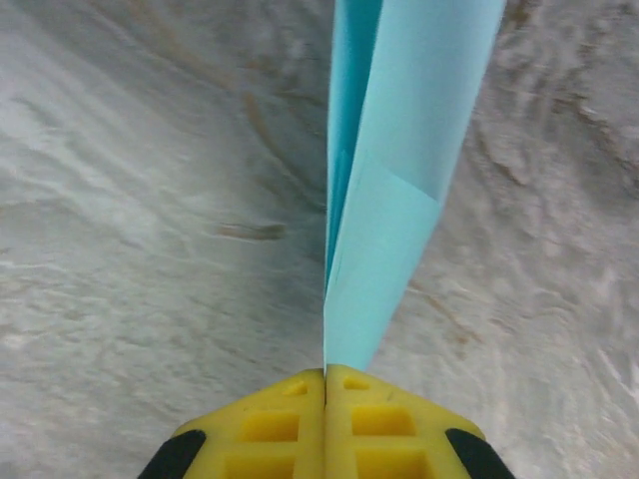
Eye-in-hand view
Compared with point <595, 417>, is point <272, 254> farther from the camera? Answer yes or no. No
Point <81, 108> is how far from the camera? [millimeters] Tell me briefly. Around 122 mm.
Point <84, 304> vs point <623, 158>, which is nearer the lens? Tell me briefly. Point <84, 304>.
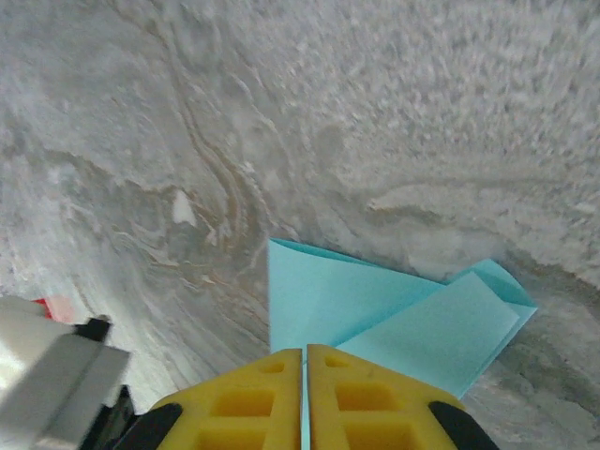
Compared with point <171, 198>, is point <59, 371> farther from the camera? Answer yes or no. No
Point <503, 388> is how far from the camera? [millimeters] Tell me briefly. Around 91 mm.
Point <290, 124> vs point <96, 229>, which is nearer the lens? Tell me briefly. Point <290, 124>.
